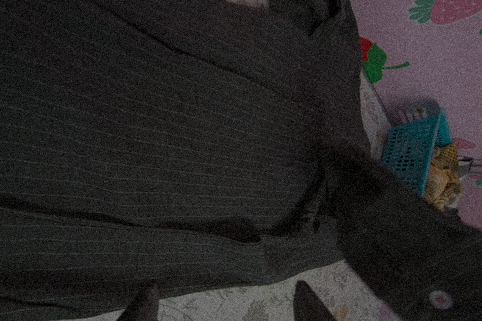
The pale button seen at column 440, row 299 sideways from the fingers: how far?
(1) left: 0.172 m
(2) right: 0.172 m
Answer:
(2) right: 0.172 m
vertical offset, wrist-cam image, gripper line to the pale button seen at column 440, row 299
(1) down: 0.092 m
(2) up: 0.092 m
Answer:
(1) down: 0.092 m
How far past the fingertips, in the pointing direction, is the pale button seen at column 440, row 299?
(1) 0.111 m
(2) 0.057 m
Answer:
(2) 0.057 m
